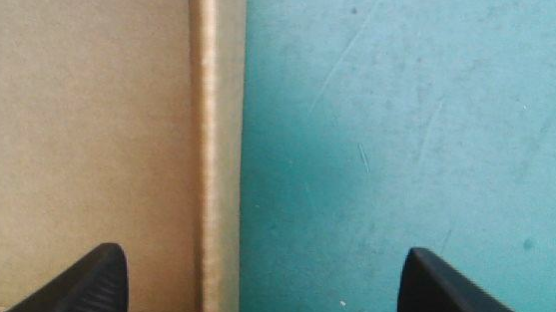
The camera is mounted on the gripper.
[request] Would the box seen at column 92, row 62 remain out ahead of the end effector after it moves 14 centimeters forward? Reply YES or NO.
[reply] NO.
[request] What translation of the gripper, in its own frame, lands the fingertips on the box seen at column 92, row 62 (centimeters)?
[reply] 6.6 left; 3.8 up; 8.9 forward
